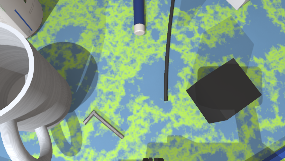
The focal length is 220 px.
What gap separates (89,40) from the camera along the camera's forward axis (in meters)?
0.255

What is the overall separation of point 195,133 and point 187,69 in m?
0.072

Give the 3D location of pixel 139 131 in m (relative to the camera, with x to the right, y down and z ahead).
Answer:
(-0.003, 0.054, 0.233)

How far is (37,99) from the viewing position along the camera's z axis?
0.491ft

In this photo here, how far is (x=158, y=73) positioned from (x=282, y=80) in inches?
5.86

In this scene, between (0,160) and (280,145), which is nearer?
(0,160)

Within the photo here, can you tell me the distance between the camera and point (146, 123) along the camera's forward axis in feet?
0.772

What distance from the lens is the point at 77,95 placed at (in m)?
0.237

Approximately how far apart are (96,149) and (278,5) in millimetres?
290

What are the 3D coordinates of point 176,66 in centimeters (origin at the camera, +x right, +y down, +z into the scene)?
(4.0, -1.7, 25.5)

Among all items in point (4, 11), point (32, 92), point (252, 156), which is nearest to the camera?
point (32, 92)

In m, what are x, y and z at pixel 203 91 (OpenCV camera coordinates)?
(0.058, 0.010, 0.210)

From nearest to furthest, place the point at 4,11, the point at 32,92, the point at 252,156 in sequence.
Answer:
the point at 32,92
the point at 4,11
the point at 252,156

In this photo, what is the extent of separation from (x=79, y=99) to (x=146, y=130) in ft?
0.260

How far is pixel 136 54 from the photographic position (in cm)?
25.5

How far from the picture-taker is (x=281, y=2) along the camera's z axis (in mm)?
291

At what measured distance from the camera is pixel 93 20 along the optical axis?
0.858ft

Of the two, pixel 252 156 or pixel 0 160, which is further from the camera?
pixel 252 156

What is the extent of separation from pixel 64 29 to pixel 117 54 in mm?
68

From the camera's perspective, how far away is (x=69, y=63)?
0.245 meters

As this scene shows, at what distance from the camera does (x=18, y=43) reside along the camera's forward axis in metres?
0.166

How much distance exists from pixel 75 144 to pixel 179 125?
0.110m

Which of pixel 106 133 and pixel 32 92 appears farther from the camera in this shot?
pixel 106 133
